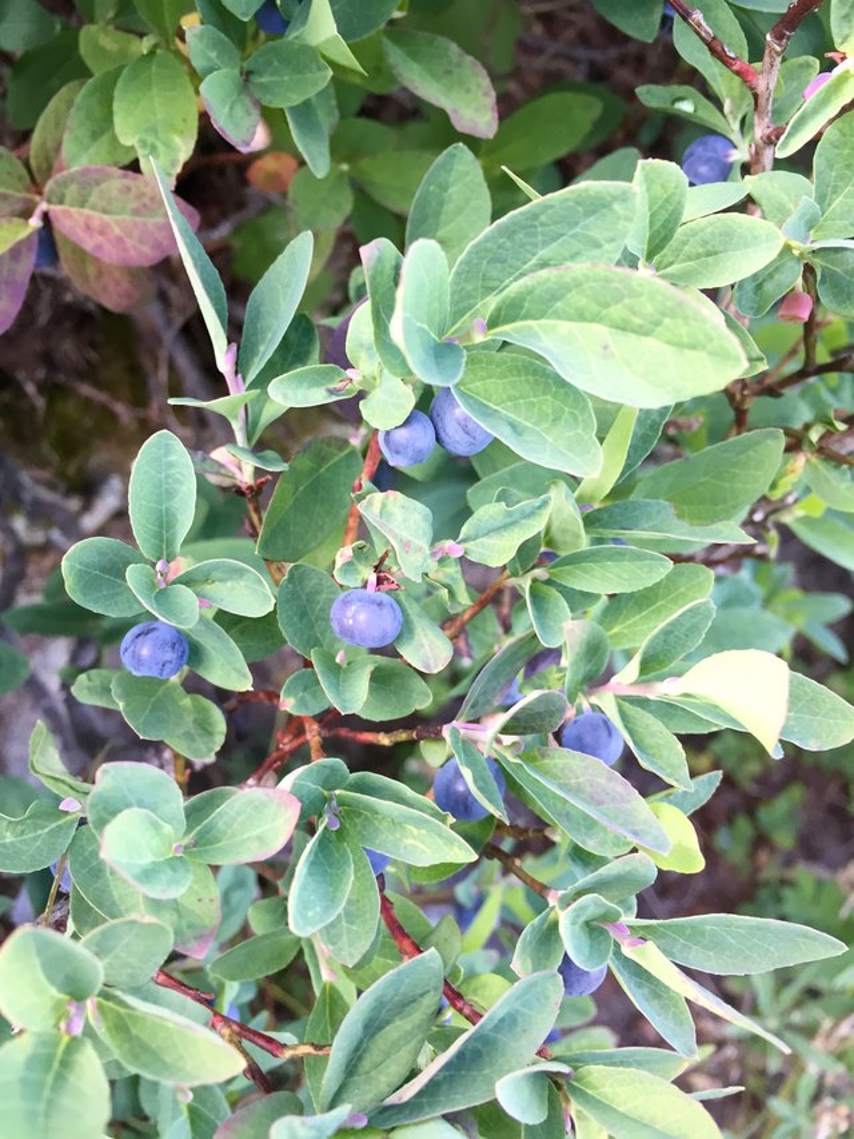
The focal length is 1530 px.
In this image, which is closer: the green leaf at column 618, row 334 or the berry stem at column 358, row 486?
The green leaf
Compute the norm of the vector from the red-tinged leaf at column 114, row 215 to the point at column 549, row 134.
8.6 cm
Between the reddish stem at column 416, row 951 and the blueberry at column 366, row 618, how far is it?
4.9 cm
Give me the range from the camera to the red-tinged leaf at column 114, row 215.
22.4 cm
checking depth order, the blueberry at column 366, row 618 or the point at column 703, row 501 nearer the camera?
The blueberry at column 366, row 618
